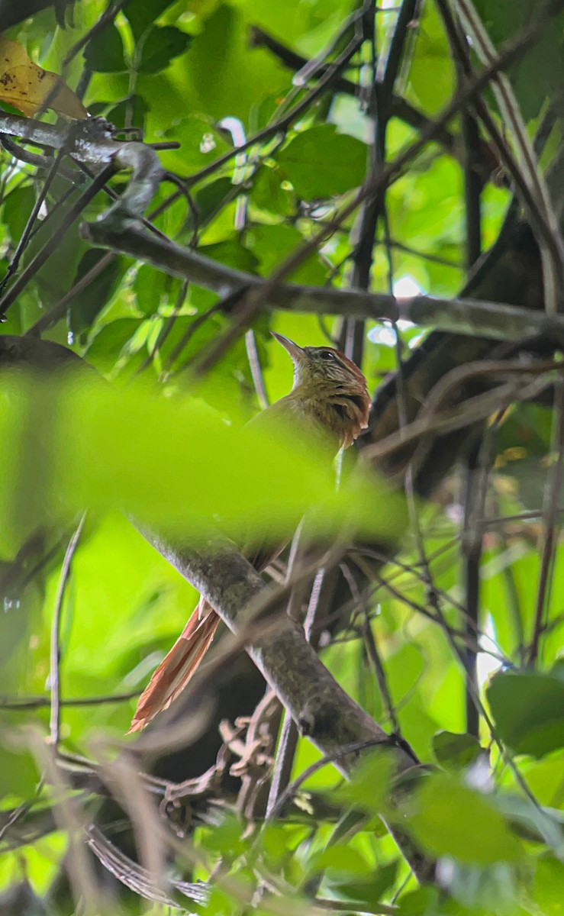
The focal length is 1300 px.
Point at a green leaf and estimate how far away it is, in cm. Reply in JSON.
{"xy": [458, 823], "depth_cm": 34.4}
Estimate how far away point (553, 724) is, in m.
0.392
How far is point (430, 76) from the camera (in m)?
0.697
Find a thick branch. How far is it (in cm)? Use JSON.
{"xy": [285, 659], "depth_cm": 46.0}
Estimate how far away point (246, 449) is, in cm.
24.9
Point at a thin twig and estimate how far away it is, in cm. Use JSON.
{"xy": [56, 636], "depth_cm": 52.9}
